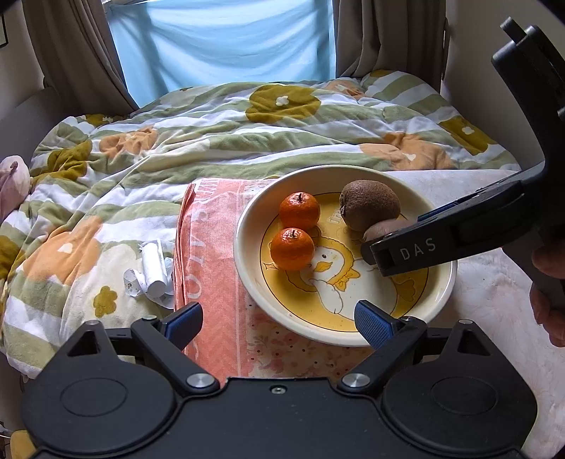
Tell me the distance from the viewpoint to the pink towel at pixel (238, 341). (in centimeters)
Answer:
Maybe 20.1 centimeters.
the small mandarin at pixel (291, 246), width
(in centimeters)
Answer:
Roughly 3.7 centimeters.
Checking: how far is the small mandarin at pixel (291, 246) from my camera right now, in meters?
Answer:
The camera is 0.214 meters from the small mandarin at pixel (291, 246).
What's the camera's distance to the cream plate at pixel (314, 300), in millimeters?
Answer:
Estimated at 213 millimeters.
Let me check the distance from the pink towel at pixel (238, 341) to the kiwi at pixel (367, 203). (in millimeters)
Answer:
163 millimeters
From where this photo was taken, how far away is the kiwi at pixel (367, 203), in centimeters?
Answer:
Maybe 22.6 centimeters.
